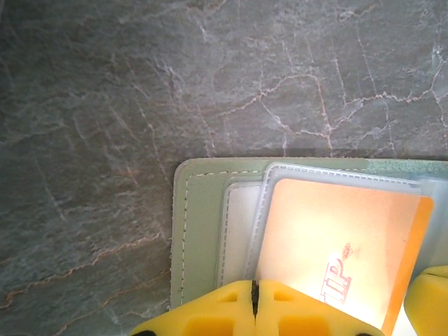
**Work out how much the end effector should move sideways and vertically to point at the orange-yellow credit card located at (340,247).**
1.0 in to the right and 0.4 in up

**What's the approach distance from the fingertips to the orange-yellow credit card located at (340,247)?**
0.4 in

